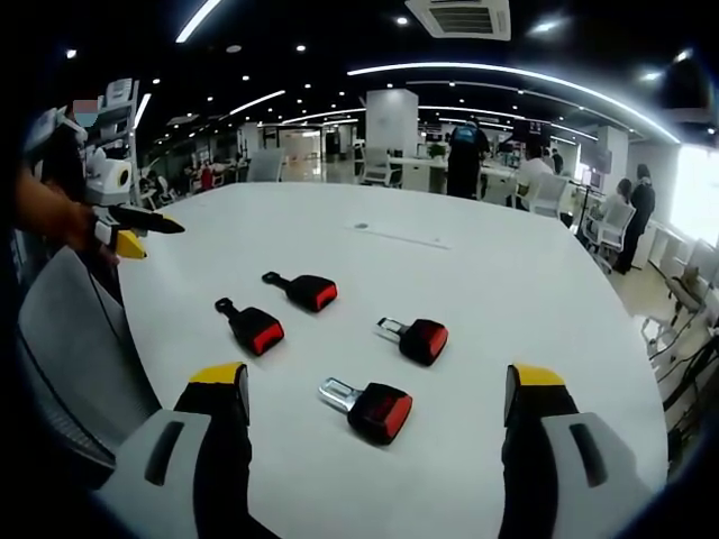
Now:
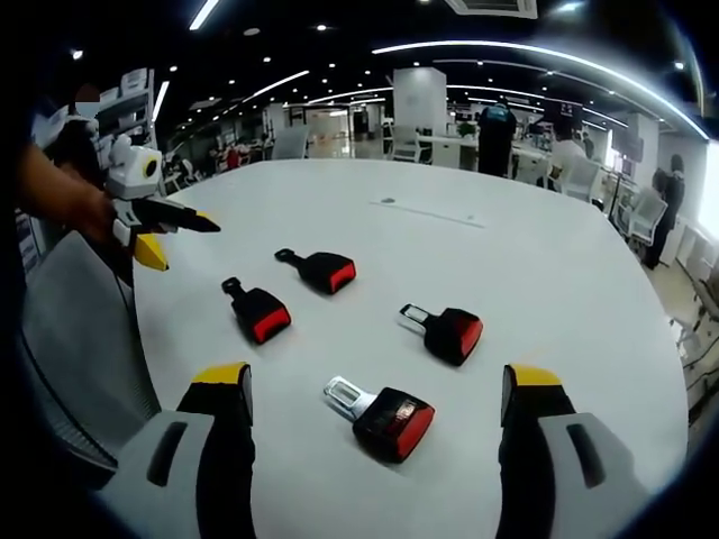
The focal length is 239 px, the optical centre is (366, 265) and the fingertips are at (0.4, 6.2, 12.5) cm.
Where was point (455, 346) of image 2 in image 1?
[425, 349]
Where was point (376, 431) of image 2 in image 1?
[366, 418]
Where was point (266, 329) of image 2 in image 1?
[264, 342]
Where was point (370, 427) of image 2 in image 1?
[361, 415]
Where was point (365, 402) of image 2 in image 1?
[355, 396]
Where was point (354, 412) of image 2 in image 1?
[346, 406]
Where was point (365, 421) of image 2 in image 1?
[356, 411]
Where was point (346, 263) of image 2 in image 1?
[328, 284]
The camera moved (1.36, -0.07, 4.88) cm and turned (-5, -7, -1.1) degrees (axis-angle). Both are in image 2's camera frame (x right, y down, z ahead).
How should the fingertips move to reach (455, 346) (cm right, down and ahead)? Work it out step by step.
Match in image 1: (425, 349)
Lens distortion: small
With the camera's turn undone = (425, 349) rotated by (5, 7, 1.1) degrees = (454, 330)
Disparity in y = 330 − 346 = -16 px
Pixels from centre = 330 − 265 = 65 px
Depth = (focal length × move down − pixels from centre × move ahead) ÷ disparity = (239 × (-0.07) − 65 × 4.88) ÷ (-16) = (-16.73 − 317.2) ÷ (-16) = -333.93 ÷ (-16) = 20.9 cm
Right of the camera ≈ 8.6 cm
Down from the camera ≈ 7.8 cm
Offset = (right, down, depth) − fingertips = (8.6, 7.8, 20.9) − (0.4, 6.2, 12.5) = (8.2, 1.6, 8.4) cm
Would the fingertips close on that exact spot? no
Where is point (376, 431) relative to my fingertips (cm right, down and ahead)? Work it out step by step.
Match in image 1: (366, 418)
Lens distortion: too large to triangulate
Depth ≈ 13.7 cm
Right of the camera ≈ 0.7 cm
Down from the camera ≈ 11.6 cm
Offset = (right, down, depth) − fingertips = (0.7, 11.6, 13.7) − (0.4, 6.2, 12.5) = (0.3, 5.4, 1.2) cm
Would the fingertips close on that exact spot? no
